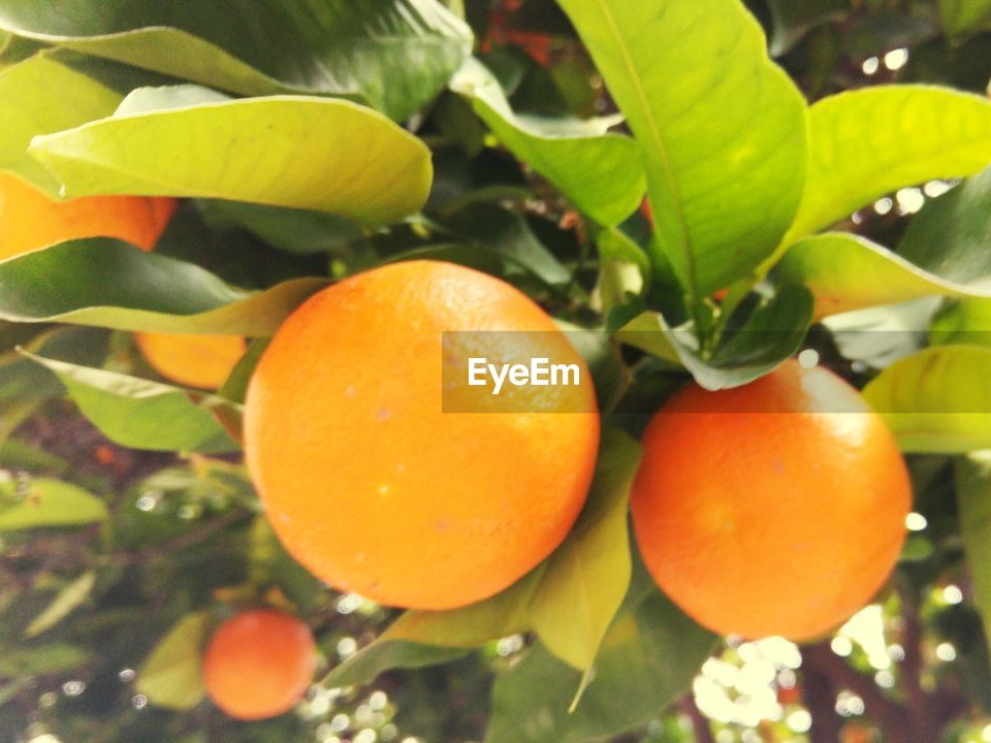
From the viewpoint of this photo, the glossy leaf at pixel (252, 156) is 24.3 cm away.
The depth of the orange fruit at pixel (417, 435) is 25.5 cm.
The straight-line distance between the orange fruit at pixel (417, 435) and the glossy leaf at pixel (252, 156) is 6.6 cm.
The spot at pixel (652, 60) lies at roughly 25.3 cm from the camera.
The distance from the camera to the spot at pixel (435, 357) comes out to 26.0 cm.
